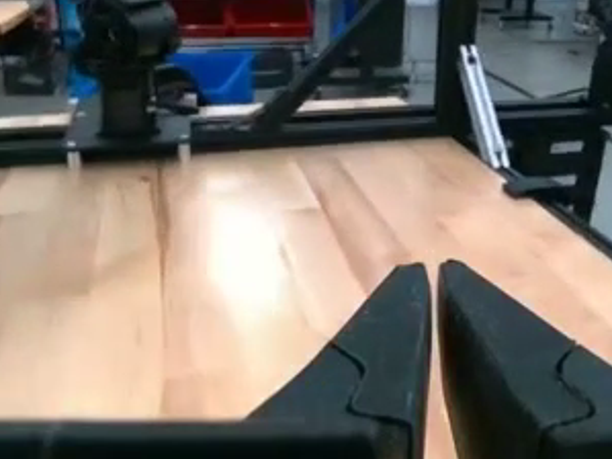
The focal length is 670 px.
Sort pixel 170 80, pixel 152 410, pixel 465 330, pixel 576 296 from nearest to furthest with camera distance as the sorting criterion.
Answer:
pixel 465 330 < pixel 152 410 < pixel 576 296 < pixel 170 80

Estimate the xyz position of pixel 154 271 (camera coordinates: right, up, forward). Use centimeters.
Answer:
(-10.7, -2.9, 49.3)

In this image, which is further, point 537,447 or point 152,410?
point 152,410

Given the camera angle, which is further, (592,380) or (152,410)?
(152,410)

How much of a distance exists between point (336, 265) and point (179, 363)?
0.487ft

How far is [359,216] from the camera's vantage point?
57.7 centimetres

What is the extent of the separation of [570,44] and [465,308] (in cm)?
544.4

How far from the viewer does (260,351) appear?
0.405 m

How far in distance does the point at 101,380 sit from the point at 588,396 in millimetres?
357

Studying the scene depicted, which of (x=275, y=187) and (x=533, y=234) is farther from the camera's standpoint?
(x=275, y=187)

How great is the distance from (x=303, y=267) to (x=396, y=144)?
0.995 feet

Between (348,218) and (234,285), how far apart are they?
0.141 meters

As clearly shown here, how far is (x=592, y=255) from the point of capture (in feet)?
1.652

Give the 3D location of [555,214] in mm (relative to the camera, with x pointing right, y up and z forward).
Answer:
(222, 13, 571)

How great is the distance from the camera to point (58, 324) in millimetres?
437

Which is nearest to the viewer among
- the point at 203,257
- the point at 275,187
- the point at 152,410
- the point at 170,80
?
the point at 152,410

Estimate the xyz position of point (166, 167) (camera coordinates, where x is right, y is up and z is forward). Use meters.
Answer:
(-0.139, 0.064, 0.685)

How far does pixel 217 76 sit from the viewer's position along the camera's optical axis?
7.112ft

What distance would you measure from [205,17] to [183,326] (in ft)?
13.192

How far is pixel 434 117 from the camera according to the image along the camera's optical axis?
78.0cm

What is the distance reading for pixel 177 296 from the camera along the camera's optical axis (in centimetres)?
46.3

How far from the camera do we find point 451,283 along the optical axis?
0.096m

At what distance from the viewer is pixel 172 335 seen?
42.4 cm
